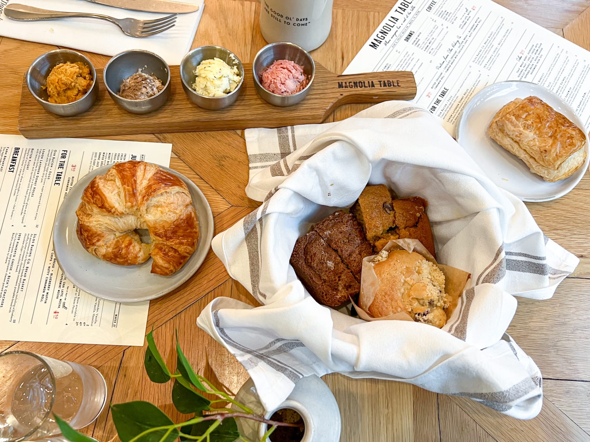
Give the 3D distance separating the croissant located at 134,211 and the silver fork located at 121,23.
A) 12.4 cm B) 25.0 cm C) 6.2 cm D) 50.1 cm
B) 25.0 cm
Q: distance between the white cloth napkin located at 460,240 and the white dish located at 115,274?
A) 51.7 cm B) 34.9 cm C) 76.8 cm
B) 34.9 cm
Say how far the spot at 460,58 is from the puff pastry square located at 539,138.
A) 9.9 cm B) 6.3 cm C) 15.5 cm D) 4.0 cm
C) 15.5 cm
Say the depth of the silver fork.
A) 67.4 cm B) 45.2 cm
A) 67.4 cm
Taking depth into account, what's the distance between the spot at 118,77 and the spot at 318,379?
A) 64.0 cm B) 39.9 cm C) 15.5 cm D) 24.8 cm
B) 39.9 cm
